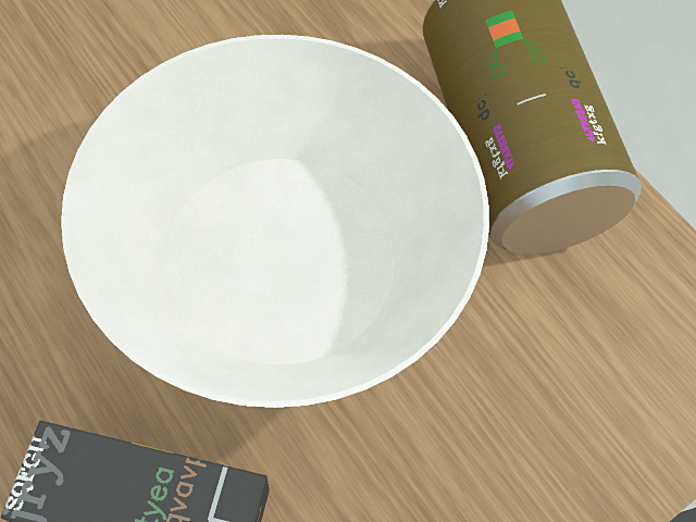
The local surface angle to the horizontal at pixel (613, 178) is 49 degrees.
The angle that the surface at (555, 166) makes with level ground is 20 degrees.
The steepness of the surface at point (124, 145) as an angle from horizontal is 60 degrees.
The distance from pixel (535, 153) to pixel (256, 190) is 12.7 cm.
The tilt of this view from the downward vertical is 26 degrees.
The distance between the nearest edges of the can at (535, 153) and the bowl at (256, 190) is 1.3 cm.
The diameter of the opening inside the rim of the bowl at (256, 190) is 16.0 cm.
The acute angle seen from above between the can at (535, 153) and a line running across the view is 77 degrees.
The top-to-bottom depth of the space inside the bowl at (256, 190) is 4.9 cm.
